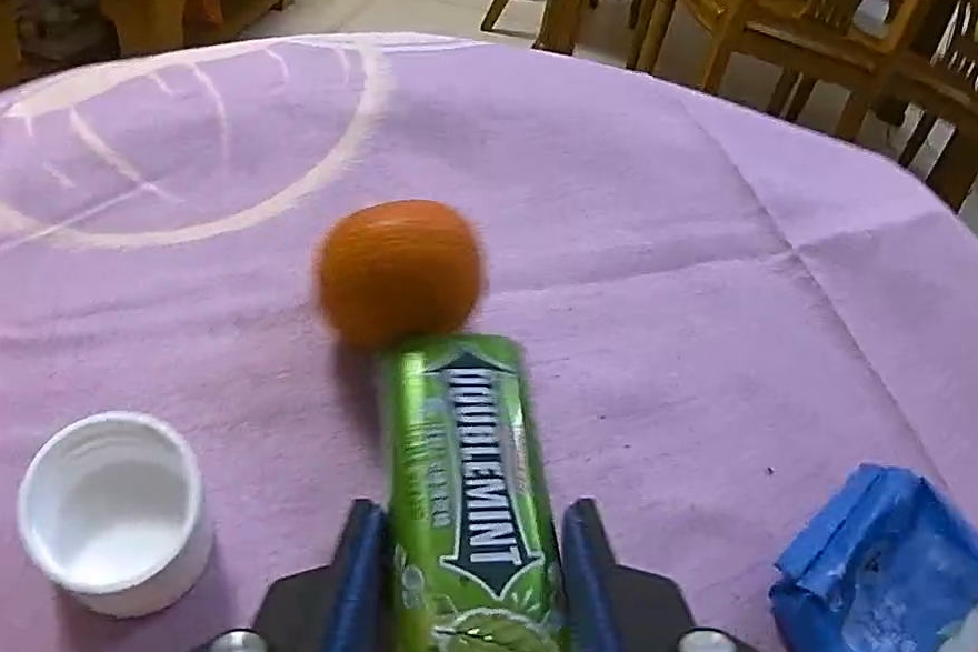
[request] To place the orange at [399, 270] at the green gum pack, would a person move it down or up in the picture?
[reply] down
[request] if the fingers only open to 2cm, is the orange at [399, 270] too wide for them?
[reply] yep
